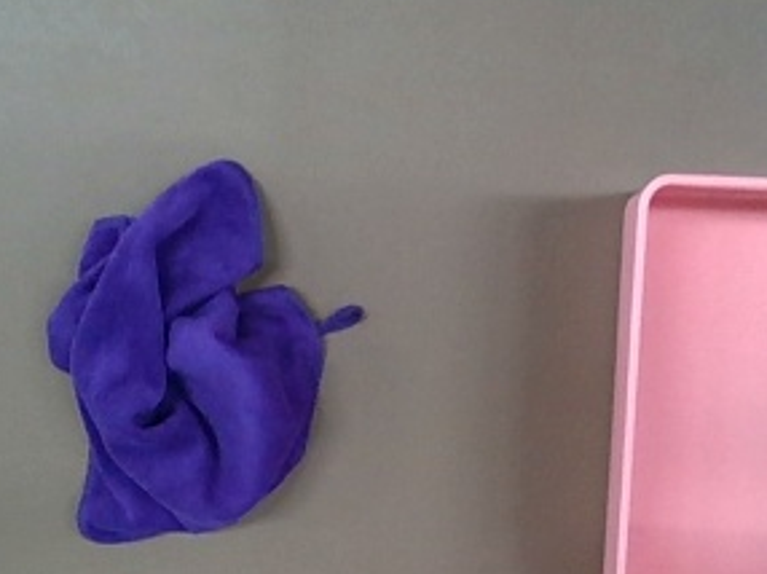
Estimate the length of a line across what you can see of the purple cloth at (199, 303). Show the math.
Physical size ≈ 18.3 cm
Opposite edges: (180, 184), (236, 520)
Apparent size = √((236 - 180)² + (520 - 184)²) = 341 px
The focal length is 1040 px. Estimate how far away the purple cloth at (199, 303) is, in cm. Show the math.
Depth = focal length × physical size / apparent size = 1040 × 18.3 / 341 = 55.8 cm
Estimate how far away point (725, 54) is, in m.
0.550
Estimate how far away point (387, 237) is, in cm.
57.1
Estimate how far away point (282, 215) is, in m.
0.569
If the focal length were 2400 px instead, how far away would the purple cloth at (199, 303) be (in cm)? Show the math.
Depth = focal length × physical size / apparent size = 2400 × 18.3 / 341 = 128.8 cm
